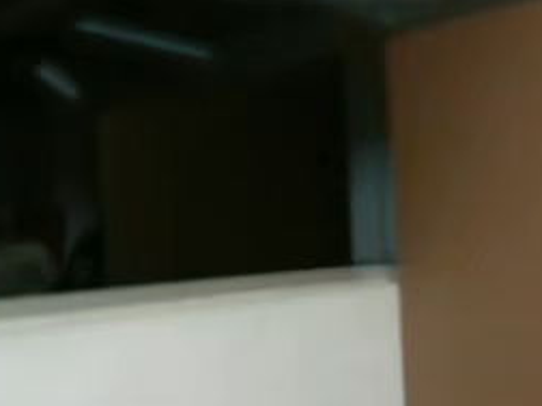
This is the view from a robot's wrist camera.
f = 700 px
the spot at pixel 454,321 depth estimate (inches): 41.8
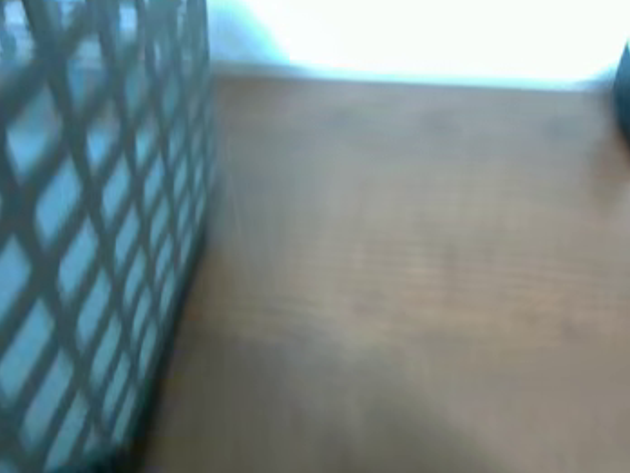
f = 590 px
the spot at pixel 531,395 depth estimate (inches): 12.2
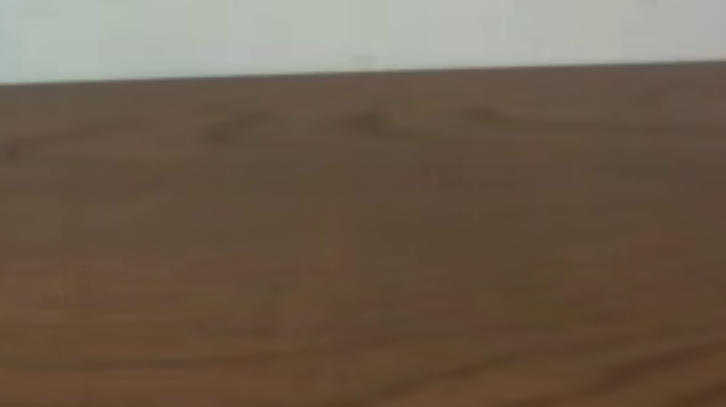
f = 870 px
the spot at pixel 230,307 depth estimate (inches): 14.5
